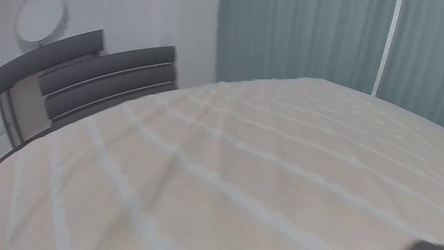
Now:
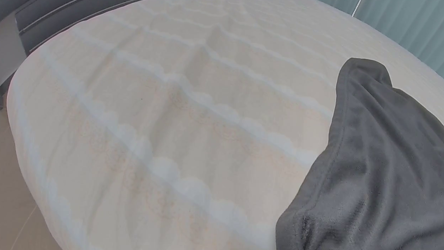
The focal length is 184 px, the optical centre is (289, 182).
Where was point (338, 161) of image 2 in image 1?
out of view
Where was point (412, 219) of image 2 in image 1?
out of view
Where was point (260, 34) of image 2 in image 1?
[206, 216]
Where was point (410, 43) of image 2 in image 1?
[439, 114]
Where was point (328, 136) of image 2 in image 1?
out of view
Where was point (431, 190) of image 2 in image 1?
out of view
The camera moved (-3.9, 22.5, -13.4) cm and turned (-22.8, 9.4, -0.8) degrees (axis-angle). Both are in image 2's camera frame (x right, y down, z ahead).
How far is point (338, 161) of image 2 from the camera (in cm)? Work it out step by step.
Same point in image 1: out of view, so can't triangulate
Depth ≈ 15.3 cm
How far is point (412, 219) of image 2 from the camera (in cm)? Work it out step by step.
Same point in image 1: out of view, so can't triangulate
Depth ≈ 14.5 cm
